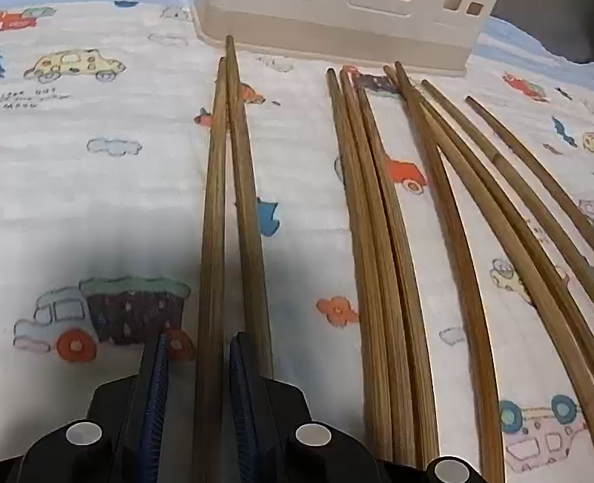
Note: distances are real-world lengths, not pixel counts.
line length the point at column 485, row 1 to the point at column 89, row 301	28.7 cm
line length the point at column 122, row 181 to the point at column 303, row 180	7.1 cm
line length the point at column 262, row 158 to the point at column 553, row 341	14.7 cm
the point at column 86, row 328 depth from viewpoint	12.0 cm
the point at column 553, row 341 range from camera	17.0 cm
